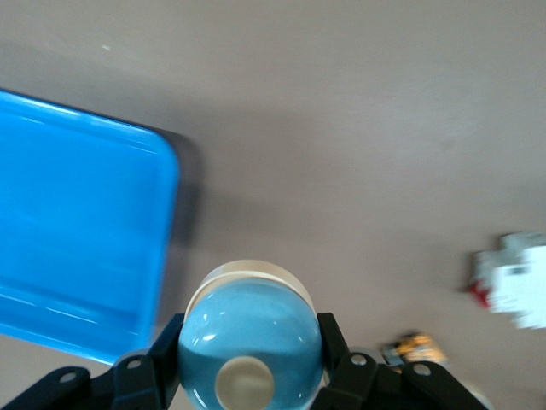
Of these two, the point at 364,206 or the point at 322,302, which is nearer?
the point at 364,206

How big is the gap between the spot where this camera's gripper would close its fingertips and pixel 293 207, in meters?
0.174

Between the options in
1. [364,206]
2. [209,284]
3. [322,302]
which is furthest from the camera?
[322,302]

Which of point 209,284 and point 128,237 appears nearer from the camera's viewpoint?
point 209,284

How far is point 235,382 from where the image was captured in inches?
4.42

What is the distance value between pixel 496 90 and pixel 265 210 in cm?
22.9

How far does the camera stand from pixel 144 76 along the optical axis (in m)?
0.309

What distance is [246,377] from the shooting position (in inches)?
4.42

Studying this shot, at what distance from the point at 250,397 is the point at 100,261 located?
311 millimetres

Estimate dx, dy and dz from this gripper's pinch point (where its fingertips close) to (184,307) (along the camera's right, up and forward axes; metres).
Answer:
(-0.090, -0.054, 0.204)

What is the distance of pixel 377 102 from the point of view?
292 millimetres

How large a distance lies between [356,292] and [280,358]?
240 mm

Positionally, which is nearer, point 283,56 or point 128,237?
point 283,56

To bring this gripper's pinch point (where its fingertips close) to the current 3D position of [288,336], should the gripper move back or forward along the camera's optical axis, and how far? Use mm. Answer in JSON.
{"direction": "back", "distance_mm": 44}

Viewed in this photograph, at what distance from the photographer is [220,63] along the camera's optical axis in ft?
0.981

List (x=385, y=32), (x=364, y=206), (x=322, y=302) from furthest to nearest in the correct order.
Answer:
(x=322, y=302)
(x=364, y=206)
(x=385, y=32)

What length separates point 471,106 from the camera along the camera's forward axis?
28.4 cm

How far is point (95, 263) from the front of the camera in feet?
1.194

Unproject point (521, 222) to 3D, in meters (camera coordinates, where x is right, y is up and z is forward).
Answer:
(0.229, -0.015, 0.304)

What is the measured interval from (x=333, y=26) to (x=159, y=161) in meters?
0.203

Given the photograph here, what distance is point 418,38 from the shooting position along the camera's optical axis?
27.6 cm

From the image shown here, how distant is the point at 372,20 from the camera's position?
0.277 meters

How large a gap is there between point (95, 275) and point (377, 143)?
1.084 feet

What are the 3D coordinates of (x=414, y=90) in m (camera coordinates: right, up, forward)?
(0.122, 0.101, 0.286)

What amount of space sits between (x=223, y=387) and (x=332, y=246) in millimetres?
232

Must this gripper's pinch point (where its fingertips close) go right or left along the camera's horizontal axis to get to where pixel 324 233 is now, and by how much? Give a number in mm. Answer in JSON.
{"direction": "right", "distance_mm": 60}

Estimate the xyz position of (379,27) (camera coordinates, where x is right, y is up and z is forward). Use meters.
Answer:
(0.088, 0.151, 0.277)
